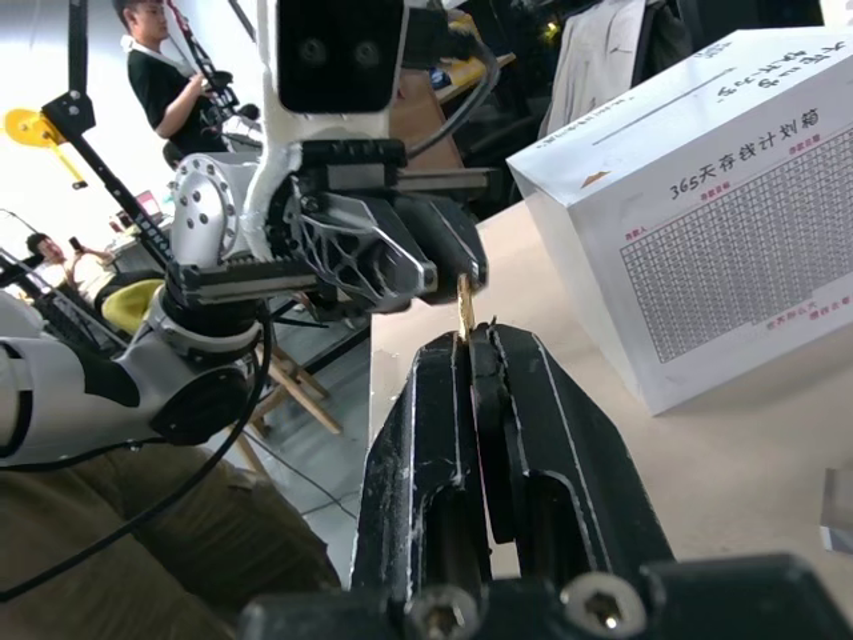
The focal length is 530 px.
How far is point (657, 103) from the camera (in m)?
0.31
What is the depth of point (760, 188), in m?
0.25
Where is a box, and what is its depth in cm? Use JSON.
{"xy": [691, 206], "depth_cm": 25.6}
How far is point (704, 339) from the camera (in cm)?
28.6
